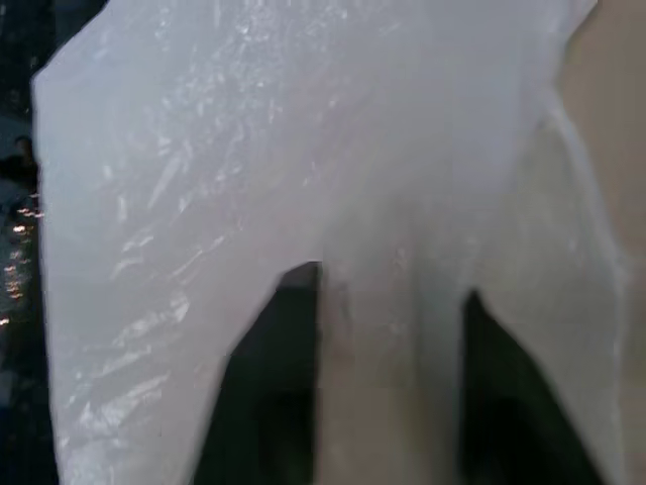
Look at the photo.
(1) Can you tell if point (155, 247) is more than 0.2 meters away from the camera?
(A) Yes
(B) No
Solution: (B) No
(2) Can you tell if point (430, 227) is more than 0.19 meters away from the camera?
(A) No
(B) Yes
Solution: (A) No
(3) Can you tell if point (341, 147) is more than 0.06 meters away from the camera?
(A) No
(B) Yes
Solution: (B) Yes
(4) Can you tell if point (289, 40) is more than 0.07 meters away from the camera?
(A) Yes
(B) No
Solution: (A) Yes
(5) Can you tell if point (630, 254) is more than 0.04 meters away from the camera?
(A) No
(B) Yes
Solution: (B) Yes
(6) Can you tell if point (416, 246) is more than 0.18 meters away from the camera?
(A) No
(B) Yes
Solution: (A) No
